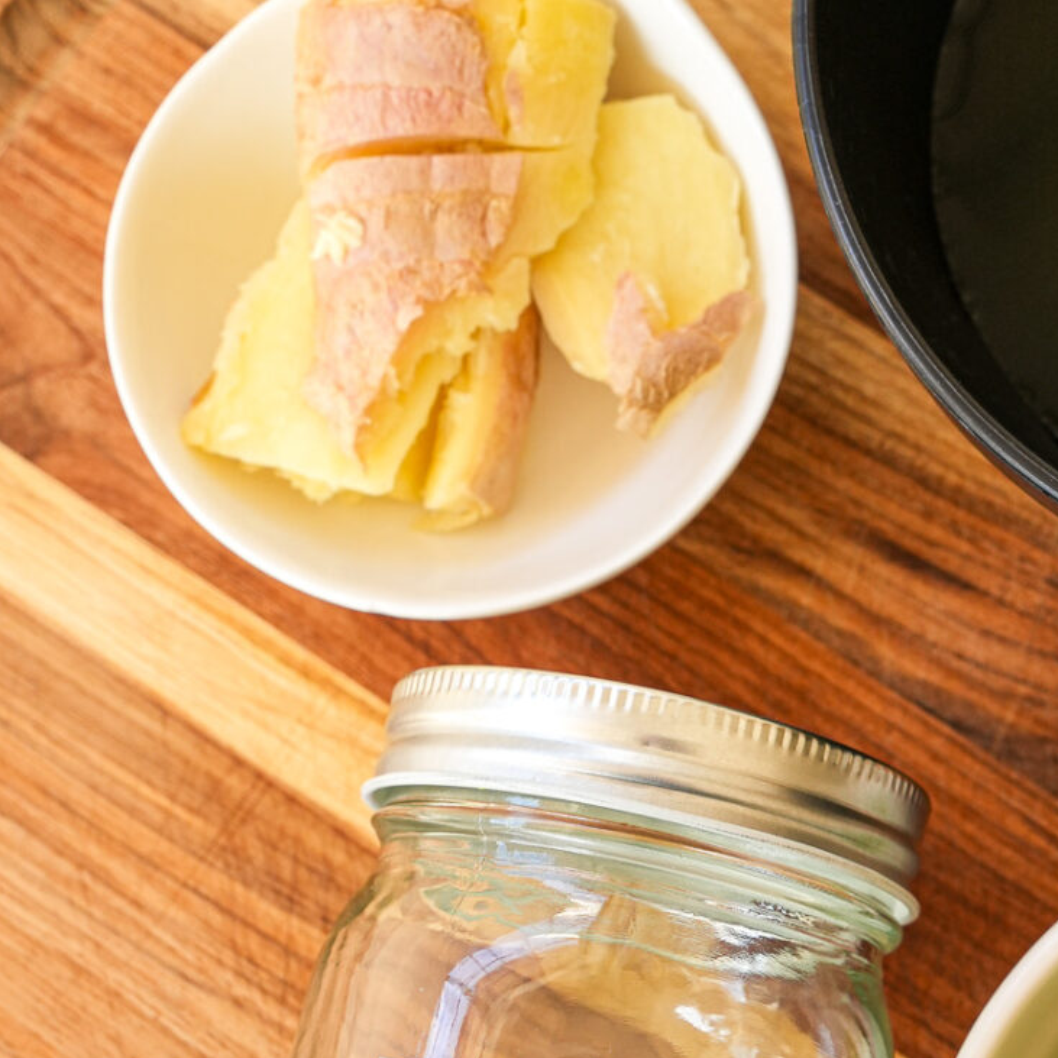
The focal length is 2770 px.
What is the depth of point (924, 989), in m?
0.39
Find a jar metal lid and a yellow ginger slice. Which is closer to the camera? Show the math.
Jar metal lid: at (650, 764), depth ≈ 33.3 cm
Yellow ginger slice: at (650, 261), depth ≈ 37.4 cm
Depths: 33.3 < 37.4
Closer: jar metal lid
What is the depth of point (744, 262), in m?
0.38
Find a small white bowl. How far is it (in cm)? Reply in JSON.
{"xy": [575, 433], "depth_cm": 39.0}
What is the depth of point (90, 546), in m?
0.40
